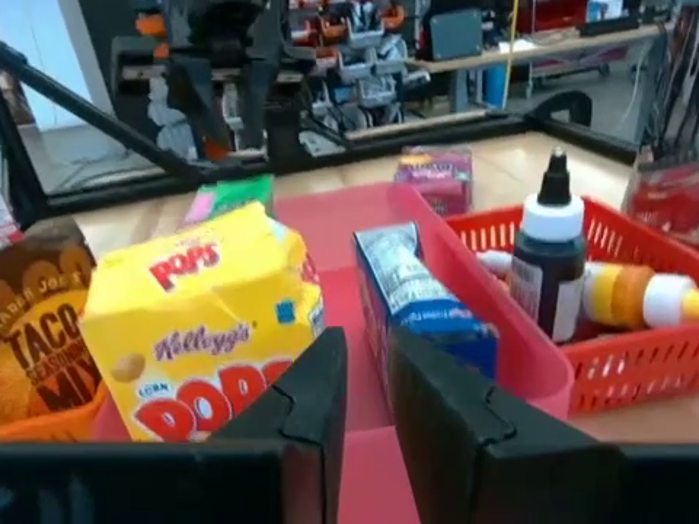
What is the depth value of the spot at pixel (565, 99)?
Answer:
The camera is 674 millimeters from the spot at pixel (565, 99).
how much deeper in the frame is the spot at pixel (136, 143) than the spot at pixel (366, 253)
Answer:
Roughly 347 millimeters.
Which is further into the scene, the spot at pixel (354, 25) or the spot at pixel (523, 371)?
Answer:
The spot at pixel (354, 25), by depth.
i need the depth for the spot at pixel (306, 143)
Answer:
670 millimeters.
